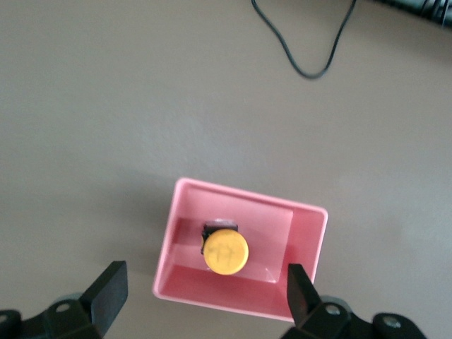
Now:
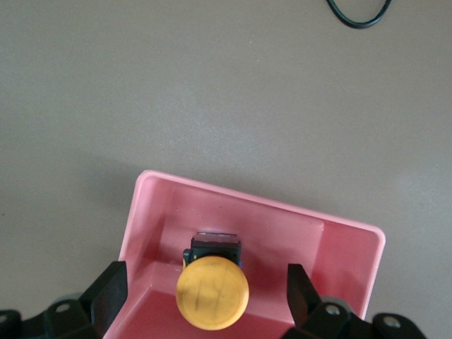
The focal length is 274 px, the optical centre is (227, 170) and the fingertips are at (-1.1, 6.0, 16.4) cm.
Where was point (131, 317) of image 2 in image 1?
[166, 279]
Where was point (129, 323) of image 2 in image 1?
[165, 283]
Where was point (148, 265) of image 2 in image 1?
[173, 246]
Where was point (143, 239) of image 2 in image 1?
[173, 227]
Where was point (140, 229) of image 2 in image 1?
[173, 219]
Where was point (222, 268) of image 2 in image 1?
[231, 235]
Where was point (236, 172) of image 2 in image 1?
[232, 178]
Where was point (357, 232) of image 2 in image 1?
[312, 214]
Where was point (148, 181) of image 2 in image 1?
[182, 185]
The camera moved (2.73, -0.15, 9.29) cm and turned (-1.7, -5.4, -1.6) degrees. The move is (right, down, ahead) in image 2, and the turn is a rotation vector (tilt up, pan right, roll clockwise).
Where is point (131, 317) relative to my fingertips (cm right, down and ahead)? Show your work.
Same point in image 1: (166, 279)
Lens distortion: small
Without the rotation = (166, 279) rotated by (1.7, 5.4, 1.6) degrees = (190, 267)
Parallax in x = 190 - 131 = 59 px
Pixels from centre = 190 - 227 = -37 px
Depth = (focal length * move right - pixels from centre * move ahead) / parallax = (274 * 2.73 - (-37) * 9.29) / 59 = (748.02 - (-343.73)) / 59 = 1091.75 / 59 = 18.5 cm
Right of the camera = (x - centre x) * depth / focal length = (131 - 227) * 18.5 / 274 = -6.5 cm
Down from the camera = (y - centre y) * depth / focal length = (317 - 170) * 18.5 / 274 = 9.9 cm
From the fingertips = (right, down, depth) - fingertips = (-6.5, 9.9, 18.5) - (-1.1, 6.0, 16.4) = (-5.4, 3.9, 2.1) cm
Between the fingers? no
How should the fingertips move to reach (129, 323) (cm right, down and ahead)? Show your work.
Same point in image 1: (165, 283)
Lens distortion: small
Without the rotation = (165, 283) rotated by (1.7, 5.4, 1.6) degrees = (189, 270)
Parallax in x = 189 - 129 = 60 px
Pixels from centre = 189 - 227 = -38 px
Depth = (focal length * move right - pixels from centre * move ahead) / parallax = (274 * 2.73 - (-38) * 9.29) / 60 = (748.02 - (-353.02)) / 60 = 1101.04 / 60 = 18.4 cm
Right of the camera = (x - centre x) * depth / focal length = (129 - 227) * 18.4 / 274 = -6.6 cm
Down from the camera = (y - centre y) * depth / focal length = (323 - 170) * 18.4 / 274 = 10.3 cm
From the fingertips = (right, down, depth) - fingertips = (-6.6, 10.3, 18.4) - (-1.1, 6.0, 16.4) = (-5.5, 4.3, 2.0) cm
Between the fingers? no
